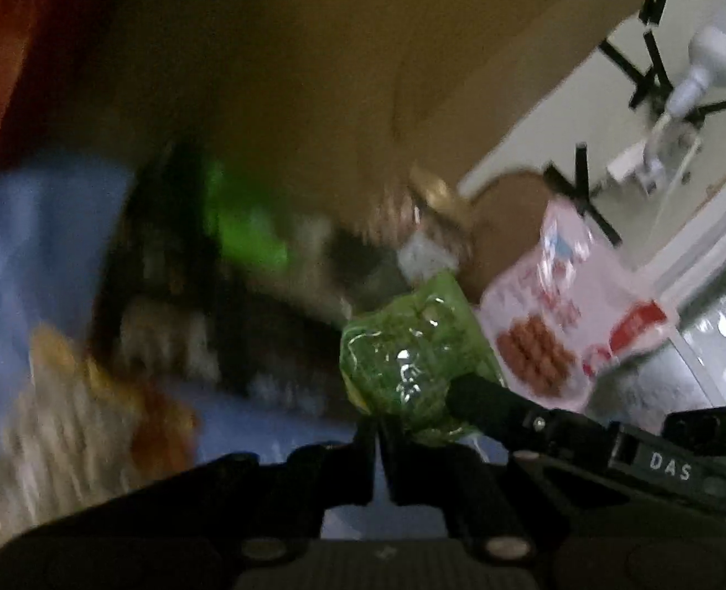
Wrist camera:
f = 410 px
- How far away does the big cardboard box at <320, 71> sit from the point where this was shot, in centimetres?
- roughly 33.4 cm
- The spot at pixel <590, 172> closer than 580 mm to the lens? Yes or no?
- yes
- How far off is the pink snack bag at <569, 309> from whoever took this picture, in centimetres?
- roughly 44.8 cm
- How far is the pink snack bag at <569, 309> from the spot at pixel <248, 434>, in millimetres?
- roughly 392 mm
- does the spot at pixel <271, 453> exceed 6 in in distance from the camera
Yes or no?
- yes
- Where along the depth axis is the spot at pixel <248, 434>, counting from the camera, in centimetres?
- roughly 22.2 cm
